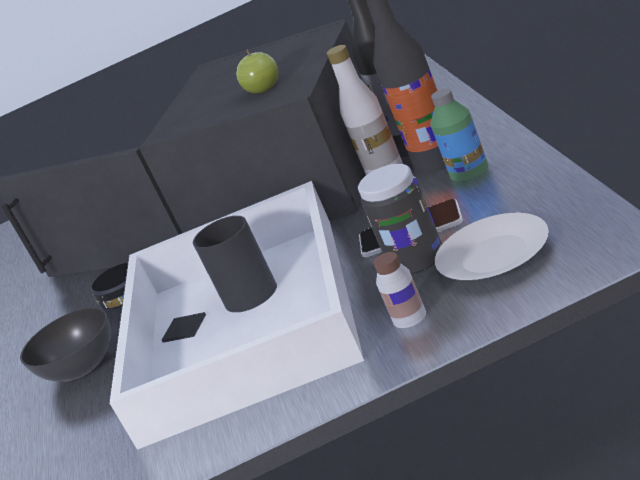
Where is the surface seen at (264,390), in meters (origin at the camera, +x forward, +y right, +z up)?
(1.333, -0.067, -0.182)

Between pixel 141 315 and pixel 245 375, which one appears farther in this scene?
pixel 141 315

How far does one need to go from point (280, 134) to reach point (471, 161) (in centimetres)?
28.4

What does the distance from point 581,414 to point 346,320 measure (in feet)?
3.23

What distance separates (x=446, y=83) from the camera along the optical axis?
199.0cm

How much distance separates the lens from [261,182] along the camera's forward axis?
1.68 meters

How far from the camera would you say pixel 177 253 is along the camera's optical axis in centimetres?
167.2

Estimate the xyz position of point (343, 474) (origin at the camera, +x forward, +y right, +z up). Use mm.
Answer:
(2257, 48, -480)

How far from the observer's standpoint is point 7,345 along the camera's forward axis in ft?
5.75

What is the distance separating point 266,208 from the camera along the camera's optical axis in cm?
165.3

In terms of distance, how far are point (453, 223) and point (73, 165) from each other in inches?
24.66

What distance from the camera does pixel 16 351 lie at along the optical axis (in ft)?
5.65

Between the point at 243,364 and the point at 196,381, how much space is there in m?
0.06

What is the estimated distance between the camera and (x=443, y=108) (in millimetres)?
1594

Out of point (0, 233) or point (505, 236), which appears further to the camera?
point (0, 233)

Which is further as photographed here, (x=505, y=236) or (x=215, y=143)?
(x=215, y=143)

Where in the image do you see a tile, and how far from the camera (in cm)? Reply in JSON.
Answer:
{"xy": [183, 327], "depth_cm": 156.0}

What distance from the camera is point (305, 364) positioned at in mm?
1323

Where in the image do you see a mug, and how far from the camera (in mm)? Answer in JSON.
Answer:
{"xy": [235, 263], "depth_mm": 1508}
